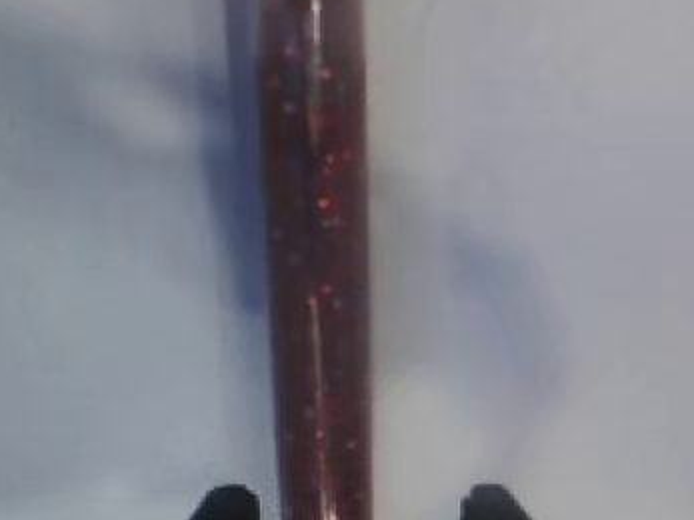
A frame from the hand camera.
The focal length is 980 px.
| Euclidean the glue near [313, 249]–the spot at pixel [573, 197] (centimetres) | 3.8 |
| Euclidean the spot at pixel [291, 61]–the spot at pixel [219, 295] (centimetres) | 3.8 |
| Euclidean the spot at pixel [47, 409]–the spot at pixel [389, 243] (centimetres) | 5.7 |
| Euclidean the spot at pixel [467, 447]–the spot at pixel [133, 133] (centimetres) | 7.0 |
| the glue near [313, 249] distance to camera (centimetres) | 12.9 |
